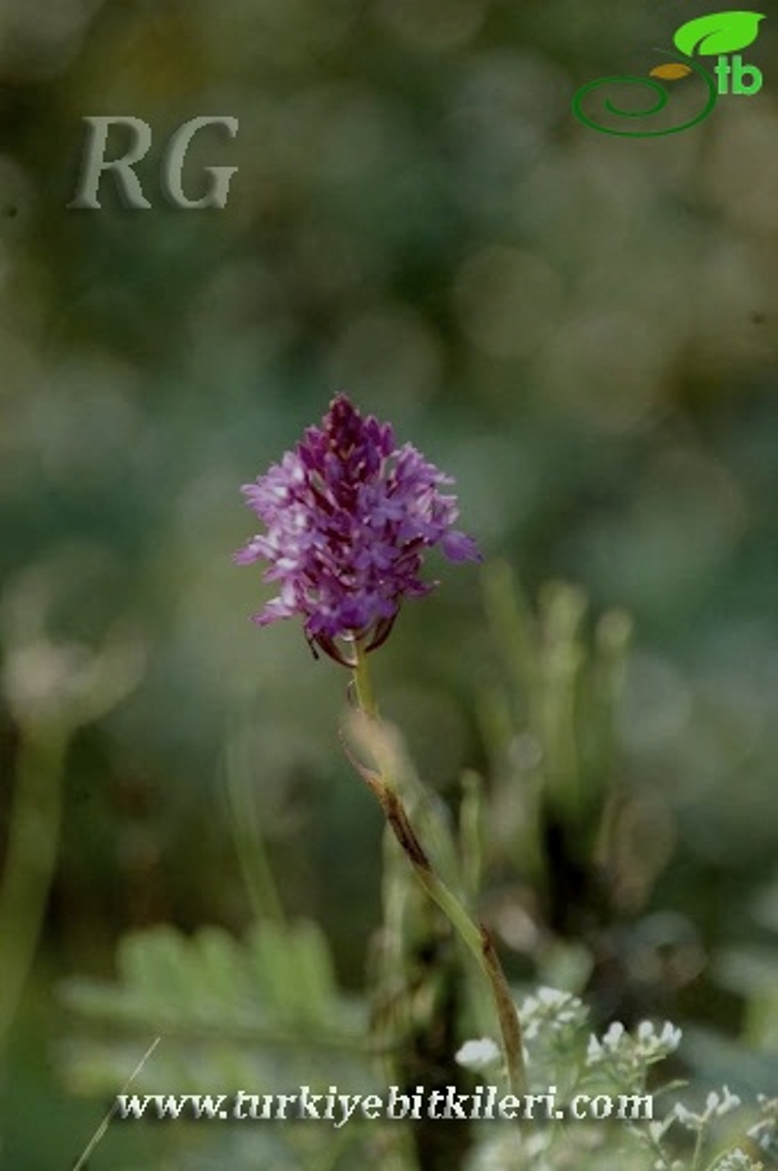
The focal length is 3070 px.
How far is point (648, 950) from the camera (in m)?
0.800
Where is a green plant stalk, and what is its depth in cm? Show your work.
Position in the image: (445, 893)
Opposite edges: (358, 641), (522, 1089)
Span in the image = √((522 - 358)² + (1089 - 641)²) = 477 px
Physical span ≈ 10.1 cm
Depth = focal length · physical span / span in the image = 3070 · 10.1 / 477 = 65.0 cm
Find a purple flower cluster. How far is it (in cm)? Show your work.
Position in the image: (348, 529)
Opposite edges: (321, 646), (376, 419)
Span in the image = √((376 - 321)² + (646 - 419)²) = 234 px
Physical span ≈ 5.1 cm
Depth = focal length · physical span / span in the image = 3070 · 5.1 / 234 = 66.9 cm
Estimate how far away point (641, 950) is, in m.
0.799
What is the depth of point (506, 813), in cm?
79.7
